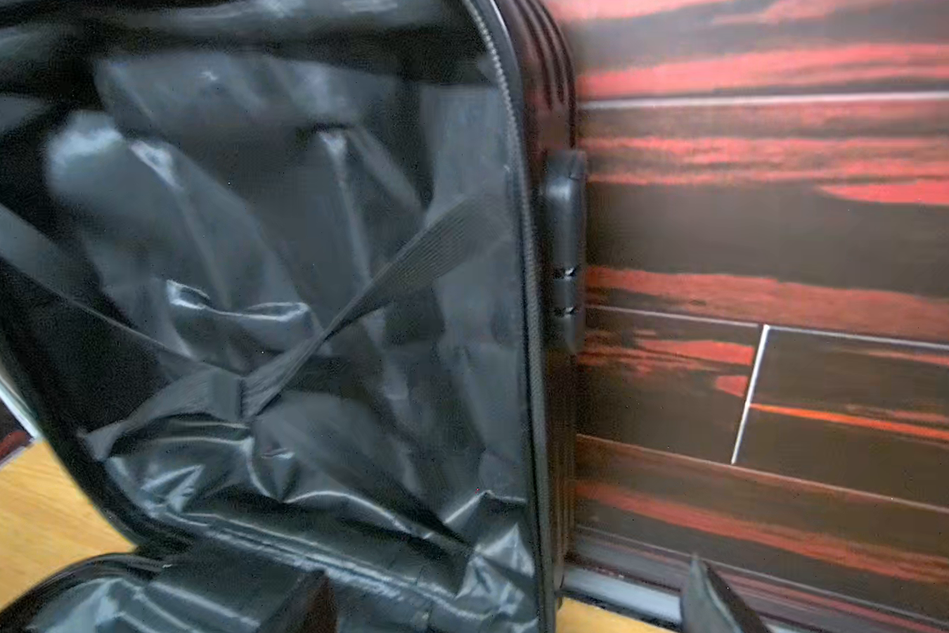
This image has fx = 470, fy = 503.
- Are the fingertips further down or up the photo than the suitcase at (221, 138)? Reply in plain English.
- In the photo, the fingertips appear further down.
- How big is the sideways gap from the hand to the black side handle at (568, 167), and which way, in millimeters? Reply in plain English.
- The TCP must translate sideways to align with the black side handle at (568, 167), by 29 millimeters right.
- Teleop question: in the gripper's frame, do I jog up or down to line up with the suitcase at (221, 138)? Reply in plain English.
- In gripper coordinates, the vertical direction toward the suitcase at (221, 138) is up.
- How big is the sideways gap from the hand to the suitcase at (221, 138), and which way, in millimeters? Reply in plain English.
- The TCP must translate sideways to align with the suitcase at (221, 138), by 156 millimeters left.
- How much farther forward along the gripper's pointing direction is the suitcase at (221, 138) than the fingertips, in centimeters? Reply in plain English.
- Measured along the approach axis, the fingertips are short of the suitcase at (221, 138) by 22.6 centimeters.
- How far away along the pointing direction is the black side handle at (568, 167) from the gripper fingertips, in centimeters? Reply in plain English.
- In the pointing direction, the distance still to close between the jaws and the black side handle at (568, 167) is 12.1 centimeters.
